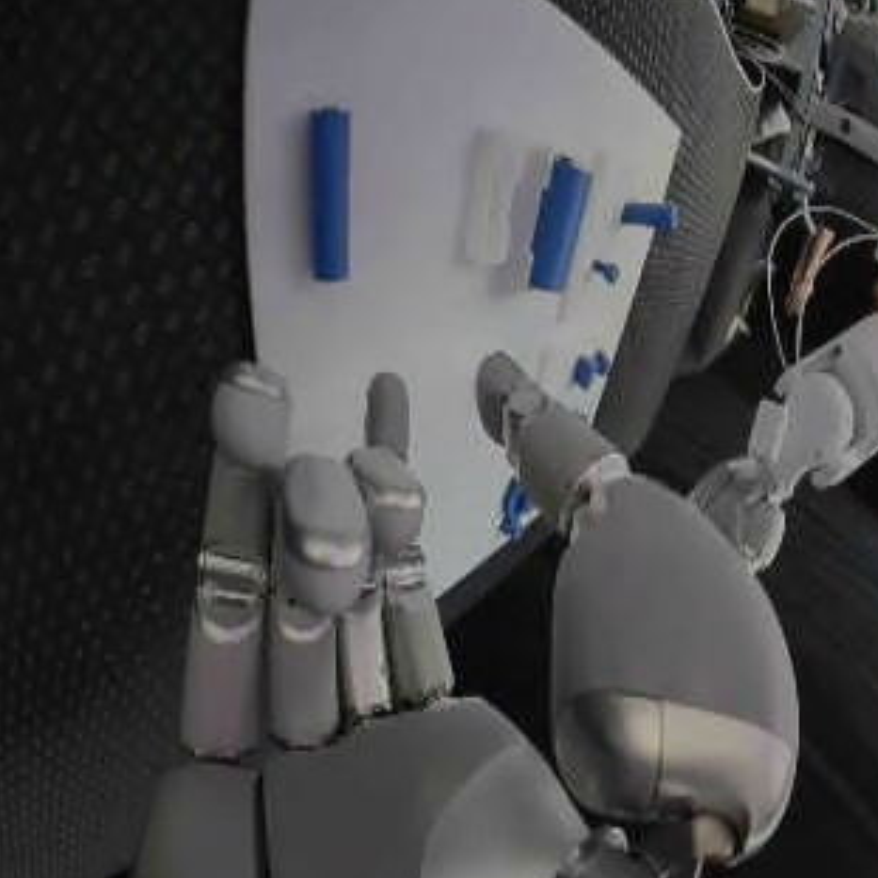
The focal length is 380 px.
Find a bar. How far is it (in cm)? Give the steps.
Pixel: (328, 196)
Endpoints: (330, 108), (330, 280)
Apparent size = 280 - 108 = 172 px
Physical size ≈ 5.0 cm
Distance from the camera = focal length × physical size / apparent size = 380 × 5.0 / 172 = 11.0 cm
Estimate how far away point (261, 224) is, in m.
0.115
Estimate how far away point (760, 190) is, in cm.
90.7
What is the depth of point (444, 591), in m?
0.383
